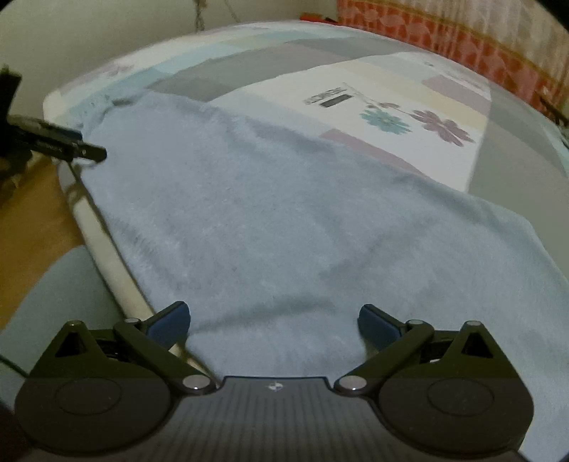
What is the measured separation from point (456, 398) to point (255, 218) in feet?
0.562

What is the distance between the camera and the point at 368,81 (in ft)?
1.342

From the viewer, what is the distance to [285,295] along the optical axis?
0.158 meters

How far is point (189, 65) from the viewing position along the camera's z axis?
0.474 meters

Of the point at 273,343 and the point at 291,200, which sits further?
the point at 291,200

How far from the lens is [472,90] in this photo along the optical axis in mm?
501

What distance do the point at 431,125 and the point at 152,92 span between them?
438 millimetres

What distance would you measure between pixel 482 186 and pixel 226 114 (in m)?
0.319

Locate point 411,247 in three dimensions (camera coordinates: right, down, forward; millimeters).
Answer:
(99, 1, 177)

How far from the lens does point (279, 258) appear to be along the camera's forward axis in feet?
0.569

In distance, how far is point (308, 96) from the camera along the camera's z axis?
0.343 m

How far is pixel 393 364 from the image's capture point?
0.064 metres

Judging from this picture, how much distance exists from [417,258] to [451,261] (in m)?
0.031

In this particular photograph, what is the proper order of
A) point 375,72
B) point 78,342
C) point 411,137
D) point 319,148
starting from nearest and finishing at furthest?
point 78,342 → point 319,148 → point 411,137 → point 375,72

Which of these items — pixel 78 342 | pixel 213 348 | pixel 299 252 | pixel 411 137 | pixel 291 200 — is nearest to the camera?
pixel 78 342

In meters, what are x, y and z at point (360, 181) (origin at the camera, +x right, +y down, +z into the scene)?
(0.072, -0.056, 0.218)

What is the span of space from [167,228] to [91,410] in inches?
6.47

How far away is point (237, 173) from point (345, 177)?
3.70 inches

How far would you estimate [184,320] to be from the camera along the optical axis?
123 millimetres

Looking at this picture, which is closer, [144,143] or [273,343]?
[273,343]

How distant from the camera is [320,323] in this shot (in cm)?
14.7

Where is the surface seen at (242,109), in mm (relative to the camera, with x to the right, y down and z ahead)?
(-45, -177, 311)
